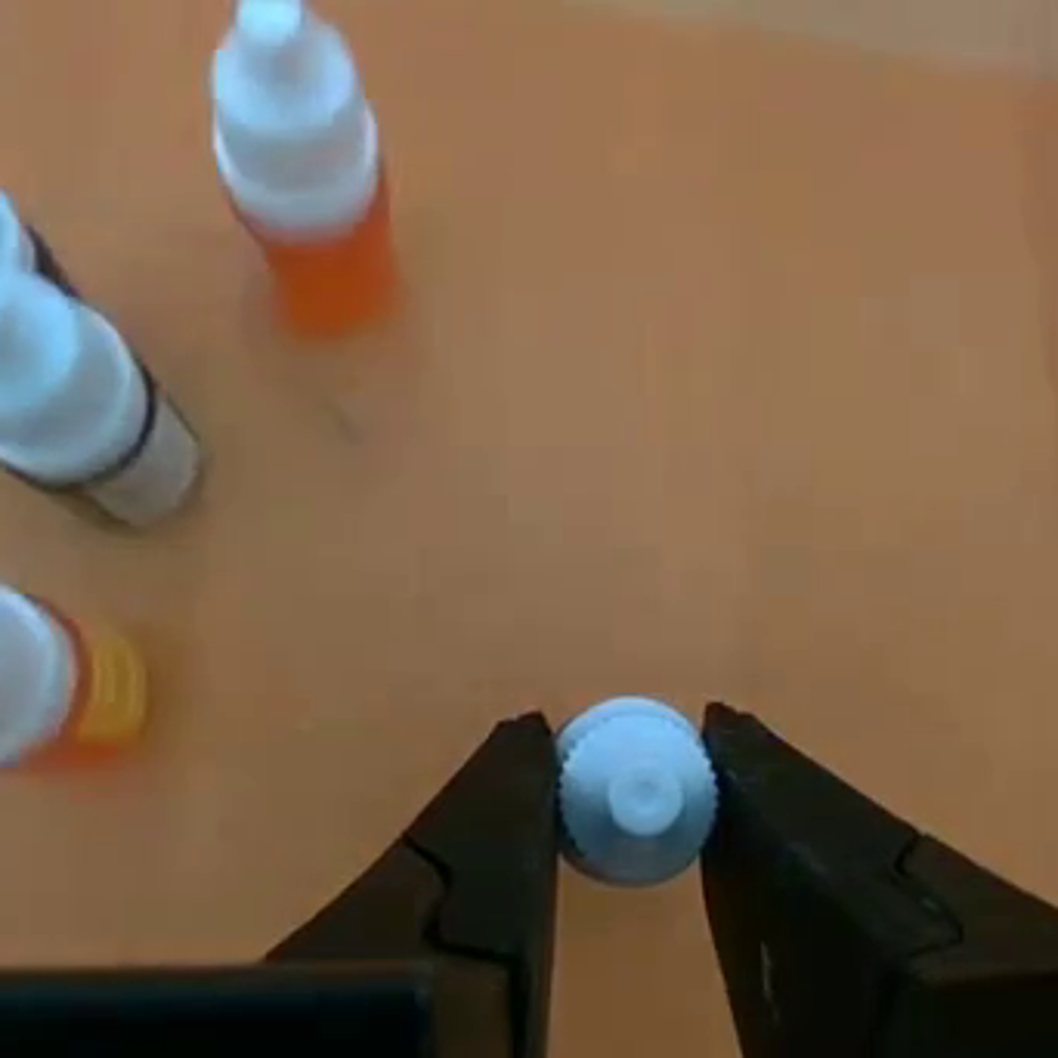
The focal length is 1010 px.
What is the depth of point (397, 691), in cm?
13.0
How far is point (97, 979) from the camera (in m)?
0.036
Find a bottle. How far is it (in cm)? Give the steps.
Location: (289, 109)
Opposite edges: (225, 188), (375, 138)
Size in the image = sqrt((375 - 225)^2 + (188 - 138)^2) = 158 px
True size ≈ 1.7 cm
Depth = focal length * true size / size in the image = 1010 * 1.7 / 158 = 10.9 cm
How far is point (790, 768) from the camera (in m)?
0.089
